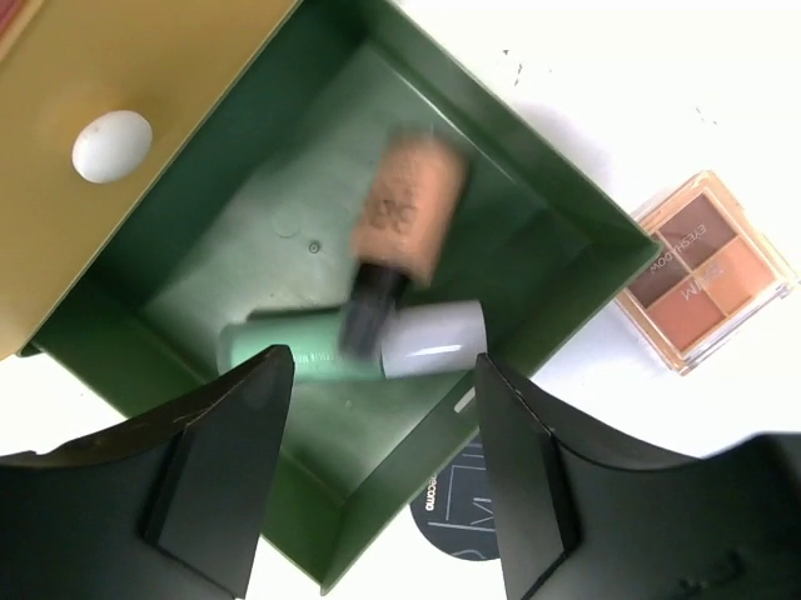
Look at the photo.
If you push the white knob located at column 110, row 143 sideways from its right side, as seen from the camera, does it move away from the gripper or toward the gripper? Away from the gripper
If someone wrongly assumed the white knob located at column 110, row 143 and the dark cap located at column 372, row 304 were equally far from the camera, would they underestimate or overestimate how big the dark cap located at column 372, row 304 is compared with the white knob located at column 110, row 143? Underestimate
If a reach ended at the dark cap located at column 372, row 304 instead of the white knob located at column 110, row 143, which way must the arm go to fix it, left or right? Left
